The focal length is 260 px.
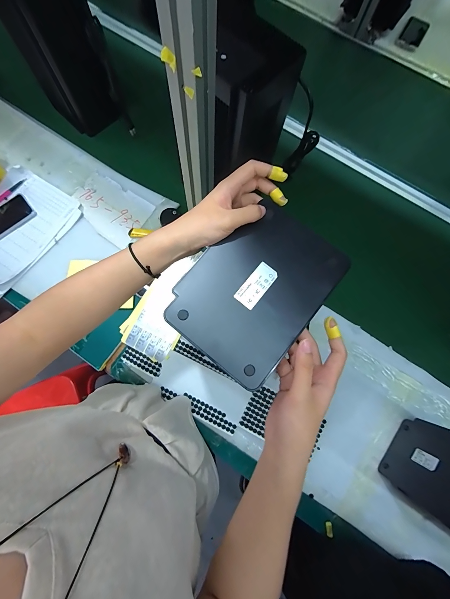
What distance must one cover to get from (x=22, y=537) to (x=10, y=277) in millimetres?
636

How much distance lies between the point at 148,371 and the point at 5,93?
3.547 feet

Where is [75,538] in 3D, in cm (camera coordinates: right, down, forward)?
(-10.9, 17.3, 18.7)

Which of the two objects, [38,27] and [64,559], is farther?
[38,27]

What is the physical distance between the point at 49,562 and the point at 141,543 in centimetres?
6.5

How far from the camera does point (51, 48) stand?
0.778 m

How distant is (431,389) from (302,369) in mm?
556

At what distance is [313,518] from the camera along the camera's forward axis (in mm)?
575

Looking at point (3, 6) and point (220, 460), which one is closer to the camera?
point (220, 460)

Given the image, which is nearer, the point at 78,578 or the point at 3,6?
the point at 78,578

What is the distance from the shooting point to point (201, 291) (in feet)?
0.966

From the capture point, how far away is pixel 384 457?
23.12 inches

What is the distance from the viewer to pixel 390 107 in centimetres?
99.5

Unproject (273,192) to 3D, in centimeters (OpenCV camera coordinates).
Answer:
(5.9, -13.3, 32.3)

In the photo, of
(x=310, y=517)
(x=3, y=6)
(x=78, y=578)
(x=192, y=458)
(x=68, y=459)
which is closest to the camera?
(x=78, y=578)

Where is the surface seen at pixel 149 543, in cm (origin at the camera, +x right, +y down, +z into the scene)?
(-6.1, 19.4, 20.7)

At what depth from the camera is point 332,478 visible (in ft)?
1.927

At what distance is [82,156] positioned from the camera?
709mm

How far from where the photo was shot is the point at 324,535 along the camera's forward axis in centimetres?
55.8

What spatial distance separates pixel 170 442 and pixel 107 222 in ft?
1.829

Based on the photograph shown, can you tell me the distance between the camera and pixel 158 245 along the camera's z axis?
29.6 centimetres

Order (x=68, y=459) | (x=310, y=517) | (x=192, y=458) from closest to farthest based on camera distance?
1. (x=68, y=459)
2. (x=192, y=458)
3. (x=310, y=517)

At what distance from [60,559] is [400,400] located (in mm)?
688
